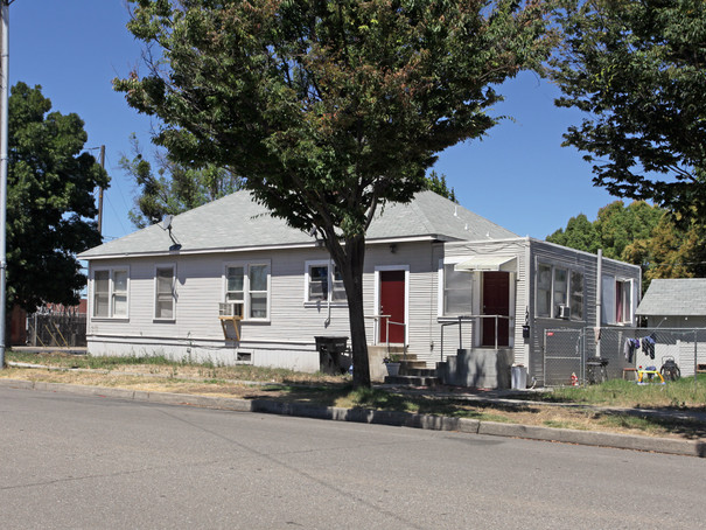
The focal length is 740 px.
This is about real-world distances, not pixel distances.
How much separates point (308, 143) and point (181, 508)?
7.24 metres

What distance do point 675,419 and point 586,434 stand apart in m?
2.26

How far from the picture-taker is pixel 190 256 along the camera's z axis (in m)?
24.2

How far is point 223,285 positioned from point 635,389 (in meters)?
12.6

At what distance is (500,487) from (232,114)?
26.5 ft

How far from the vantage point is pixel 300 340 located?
21501 millimetres

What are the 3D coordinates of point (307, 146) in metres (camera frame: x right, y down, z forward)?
(-0.74, -1.92, 11.95)

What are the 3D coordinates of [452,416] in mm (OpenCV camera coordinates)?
(1610, 2452, 11929)

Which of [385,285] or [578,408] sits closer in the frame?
[578,408]

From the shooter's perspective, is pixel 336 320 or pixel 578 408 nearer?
pixel 578 408

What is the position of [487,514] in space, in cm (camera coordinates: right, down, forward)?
(109, 203, 599)

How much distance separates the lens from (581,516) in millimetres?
6032

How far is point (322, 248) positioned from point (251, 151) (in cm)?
823

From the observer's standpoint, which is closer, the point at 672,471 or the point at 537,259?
the point at 672,471

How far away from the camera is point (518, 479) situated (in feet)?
24.6

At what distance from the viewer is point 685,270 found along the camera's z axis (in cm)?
3826

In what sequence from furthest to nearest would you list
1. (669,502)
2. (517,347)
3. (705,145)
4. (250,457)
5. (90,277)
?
(90,277)
(517,347)
(705,145)
(250,457)
(669,502)

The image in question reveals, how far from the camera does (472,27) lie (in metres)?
12.4

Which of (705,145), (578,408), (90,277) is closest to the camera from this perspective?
(705,145)

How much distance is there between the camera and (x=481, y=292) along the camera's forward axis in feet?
63.1

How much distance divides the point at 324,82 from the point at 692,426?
26.4 feet

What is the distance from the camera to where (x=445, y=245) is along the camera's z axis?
1919cm

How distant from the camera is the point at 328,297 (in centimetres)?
2107
